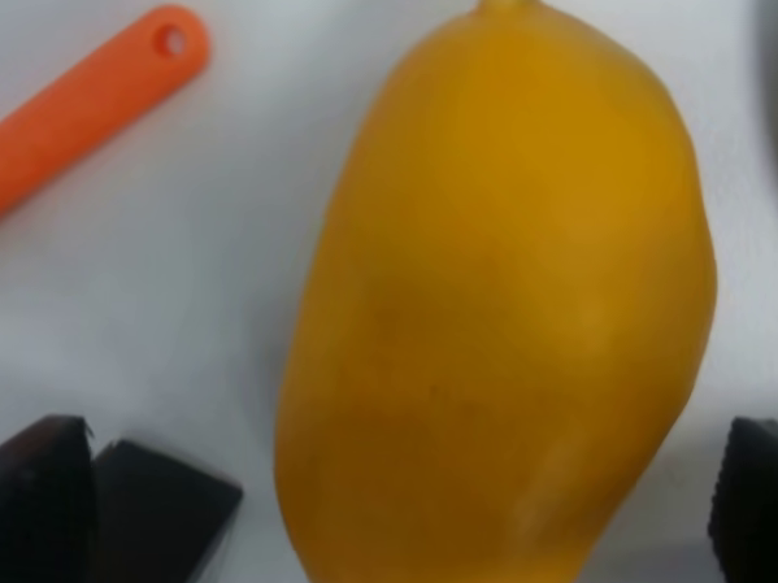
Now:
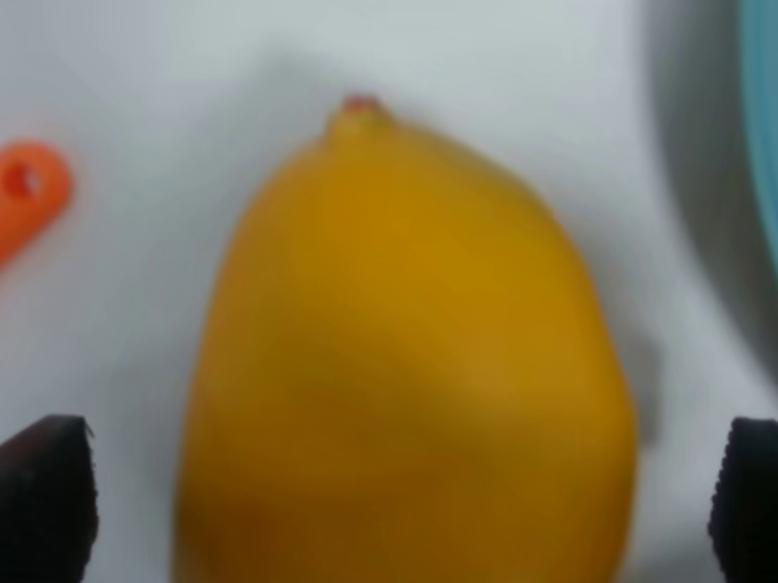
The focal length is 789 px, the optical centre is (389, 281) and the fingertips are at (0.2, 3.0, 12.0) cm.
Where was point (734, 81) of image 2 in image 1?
out of view
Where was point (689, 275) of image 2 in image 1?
[768, 188]
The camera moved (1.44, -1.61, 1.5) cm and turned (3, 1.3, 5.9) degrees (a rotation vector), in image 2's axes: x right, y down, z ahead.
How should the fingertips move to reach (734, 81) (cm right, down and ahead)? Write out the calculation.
Same point in image 1: out of view, so can't triangulate
Depth ≈ 13.1 cm
Right of the camera = (x − centre x) × depth / focal length = (734 − 389) × 13.1 / 789 = 5.7 cm
Down from the camera = (y − centre y) × depth / focal length = (81 − 281) × 13.1 / 789 = -3.3 cm
Offset = (right, down, depth) − fingertips = (5.7, -3.3, 13.1) − (0.2, 3.0, 12.0) = (5.5, -6.3, 1.1) cm
Between the fingers? no
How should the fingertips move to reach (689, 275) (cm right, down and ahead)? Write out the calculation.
Same point in image 1: (768, 188)
Lens distortion: small
With the camera's turn undone = (768, 188) rotated by (-3, -1.3, -5.9) degrees = (735, 193)
Shift in y = 193 − 275 = -82 px
Pixels from centre = 193 − 281 = -88 px
Depth = (focal length × move down − pixels from centre × move ahead) / shift = (789 × (-1.61) − (-88) × 1.5) / (-82) = (-1270.29 − (-132)) / (-82) = -1138.29 / (-82) = 13.9 cm
Right of the camera = (x − centre x) × depth / focal length = (689 − 389) × 13.9 / 789 = 5.3 cm
Down from the camera = (y − centre y) × depth / focal length = (275 − 281) × 13.9 / 789 = -0.1 cm
Offset = (right, down, depth) − fingertips = (5.3, -0.1, 13.9) − (0.2, 3.0, 12.0) = (5.1, -3.1, 1.9) cm
Between the fingers? no
